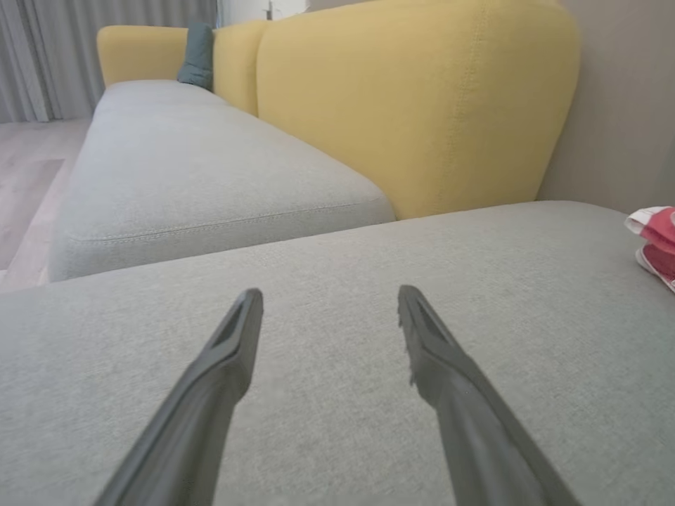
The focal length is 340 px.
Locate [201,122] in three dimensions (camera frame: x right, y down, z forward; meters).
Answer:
(-0.382, -0.366, 0.962)

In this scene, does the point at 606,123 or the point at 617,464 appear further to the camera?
the point at 606,123

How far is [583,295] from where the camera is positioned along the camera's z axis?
299 mm

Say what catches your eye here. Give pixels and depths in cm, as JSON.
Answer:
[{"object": "yellow backrest", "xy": [413, 106], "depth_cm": 62.7}]

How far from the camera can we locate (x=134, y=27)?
7.149 ft

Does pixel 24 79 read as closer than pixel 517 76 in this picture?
No

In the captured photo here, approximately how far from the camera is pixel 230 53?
64.85 inches

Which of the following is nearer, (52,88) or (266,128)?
(266,128)

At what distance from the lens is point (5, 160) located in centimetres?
177.3

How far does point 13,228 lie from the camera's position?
111.9 centimetres

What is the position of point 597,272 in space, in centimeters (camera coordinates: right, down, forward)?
(25.9, 1.9, 34.1)

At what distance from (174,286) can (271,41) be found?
122.5 centimetres

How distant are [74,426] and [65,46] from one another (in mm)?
3656

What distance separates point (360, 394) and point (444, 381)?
0.433 feet

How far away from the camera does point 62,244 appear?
44.1 cm

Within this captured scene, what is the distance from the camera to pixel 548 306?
0.920 ft

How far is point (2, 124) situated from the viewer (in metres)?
2.563

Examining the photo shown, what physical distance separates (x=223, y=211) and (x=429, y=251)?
31.4 centimetres
